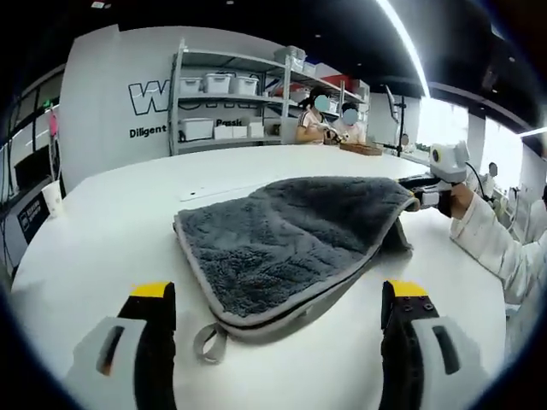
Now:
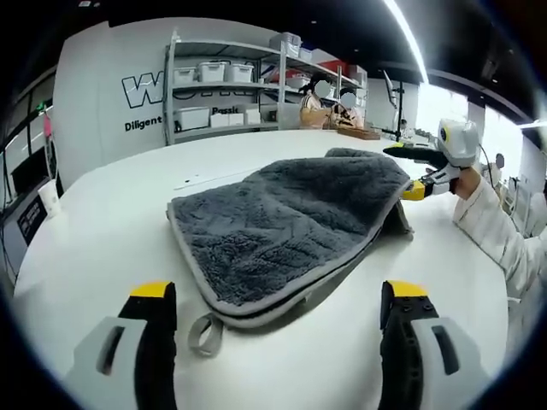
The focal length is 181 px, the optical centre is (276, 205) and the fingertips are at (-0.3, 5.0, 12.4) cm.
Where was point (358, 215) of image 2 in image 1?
[358, 234]
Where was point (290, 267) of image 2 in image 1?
[292, 282]
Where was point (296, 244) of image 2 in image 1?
[298, 261]
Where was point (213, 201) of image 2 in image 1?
[219, 215]
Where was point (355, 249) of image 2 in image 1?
[355, 266]
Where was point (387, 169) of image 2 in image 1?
[387, 190]
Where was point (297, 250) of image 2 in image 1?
[300, 266]
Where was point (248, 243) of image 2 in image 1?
[253, 259]
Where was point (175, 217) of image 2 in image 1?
[182, 230]
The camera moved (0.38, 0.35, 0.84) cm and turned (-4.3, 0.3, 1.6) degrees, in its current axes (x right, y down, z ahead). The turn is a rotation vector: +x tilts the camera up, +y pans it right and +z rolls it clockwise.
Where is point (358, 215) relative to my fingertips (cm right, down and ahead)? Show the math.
In image 1: (358, 234)
Lens distortion: small
Without the rotation = (358, 234) rotated by (4.3, -0.3, -1.6) degrees = (357, 218)
Shift in y = 218 - 215 = 3 px, too small to triangulate
Estimated depth ≈ 17.8 cm
Right of the camera ≈ 8.7 cm
Down from the camera ≈ 1.1 cm
Offset = (right, down, depth) - fingertips = (8.7, 1.1, 17.8) - (-0.3, 5.0, 12.4) = (9.0, -3.9, 5.4) cm
Would the fingertips close on that exact spot? no
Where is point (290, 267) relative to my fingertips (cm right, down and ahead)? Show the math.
In image 1: (292, 282)
Lens distortion: small
Without the rotation = (292, 282) rotated by (4.3, -0.3, -1.6) degrees = (293, 266)
Shift in x = 293 - 290 = 3 px, too small to triangulate
Estimated depth ≈ 13.2 cm
Right of the camera ≈ 1.0 cm
Down from the camera ≈ 4.8 cm
Offset = (right, down, depth) - fingertips = (1.0, 4.8, 13.2) - (-0.3, 5.0, 12.4) = (1.3, -0.2, 0.8) cm
Would the fingertips close on that exact spot? maybe
